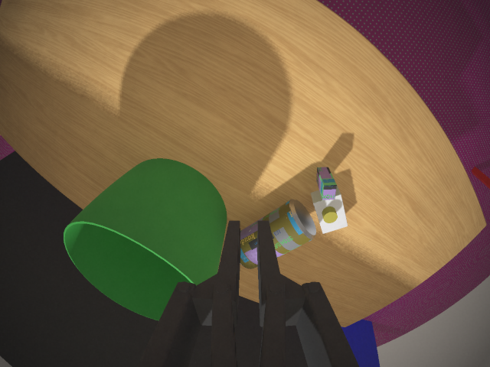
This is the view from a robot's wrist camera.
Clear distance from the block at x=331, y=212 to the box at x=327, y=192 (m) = 0.012
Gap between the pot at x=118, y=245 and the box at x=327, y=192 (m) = 0.143
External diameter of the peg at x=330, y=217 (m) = 0.021
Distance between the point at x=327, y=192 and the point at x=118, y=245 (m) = 0.357
